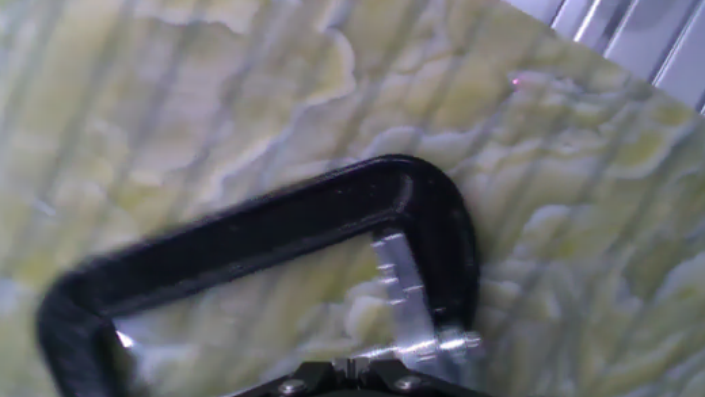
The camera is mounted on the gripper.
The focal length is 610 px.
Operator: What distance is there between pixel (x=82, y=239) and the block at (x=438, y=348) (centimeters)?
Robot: 24.3
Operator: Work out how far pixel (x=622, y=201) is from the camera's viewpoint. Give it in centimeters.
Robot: 40.8
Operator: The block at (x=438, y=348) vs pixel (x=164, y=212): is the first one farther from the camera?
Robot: no
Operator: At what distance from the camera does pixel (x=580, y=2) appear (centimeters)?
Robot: 38.7
